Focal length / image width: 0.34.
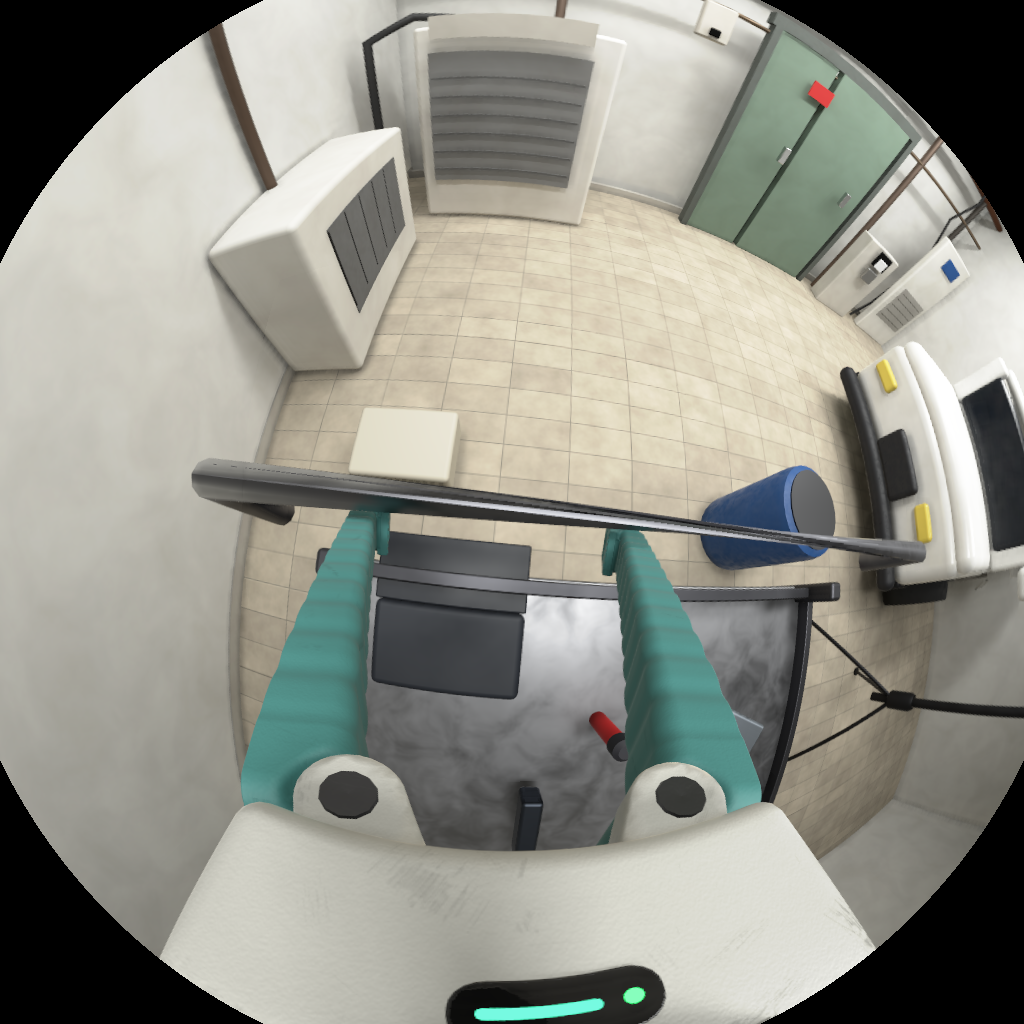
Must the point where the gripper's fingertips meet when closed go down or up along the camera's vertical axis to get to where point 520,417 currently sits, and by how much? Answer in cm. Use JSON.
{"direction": "up", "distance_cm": 44.9}

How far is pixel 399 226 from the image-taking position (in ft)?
4.687

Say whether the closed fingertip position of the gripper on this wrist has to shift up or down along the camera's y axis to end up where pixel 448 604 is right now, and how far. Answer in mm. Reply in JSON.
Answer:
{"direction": "down", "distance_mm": 100}

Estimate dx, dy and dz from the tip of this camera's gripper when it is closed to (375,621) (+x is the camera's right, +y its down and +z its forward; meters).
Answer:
(-0.167, 0.127, 0.110)

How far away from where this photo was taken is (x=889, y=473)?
1213 mm

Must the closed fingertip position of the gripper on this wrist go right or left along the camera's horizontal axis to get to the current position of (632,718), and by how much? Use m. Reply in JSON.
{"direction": "right", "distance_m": 0.050}

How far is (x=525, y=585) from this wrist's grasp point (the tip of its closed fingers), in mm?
150

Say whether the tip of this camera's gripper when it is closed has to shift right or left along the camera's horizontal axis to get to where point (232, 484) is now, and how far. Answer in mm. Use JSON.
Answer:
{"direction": "left", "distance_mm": 201}

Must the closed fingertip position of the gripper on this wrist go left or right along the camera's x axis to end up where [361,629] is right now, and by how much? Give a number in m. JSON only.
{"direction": "left", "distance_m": 0.035}

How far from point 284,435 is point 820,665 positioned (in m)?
3.337

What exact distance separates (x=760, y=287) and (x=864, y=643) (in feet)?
9.915

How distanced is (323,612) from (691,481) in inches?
67.74

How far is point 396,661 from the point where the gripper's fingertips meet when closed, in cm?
24.5

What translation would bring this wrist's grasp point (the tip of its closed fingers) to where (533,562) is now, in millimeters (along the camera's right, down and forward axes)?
(101, 189, 1091)

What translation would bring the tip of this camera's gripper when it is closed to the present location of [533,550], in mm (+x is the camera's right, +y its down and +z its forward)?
(101, 141, 1101)

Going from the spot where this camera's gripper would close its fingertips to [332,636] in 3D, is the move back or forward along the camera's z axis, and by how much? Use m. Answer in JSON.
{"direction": "back", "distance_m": 0.219}

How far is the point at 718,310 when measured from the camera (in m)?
1.836

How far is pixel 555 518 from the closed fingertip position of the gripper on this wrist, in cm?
9.4

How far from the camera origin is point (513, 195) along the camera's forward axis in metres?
1.690

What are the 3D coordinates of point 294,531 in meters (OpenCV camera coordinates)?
(-0.989, 0.089, 1.344)
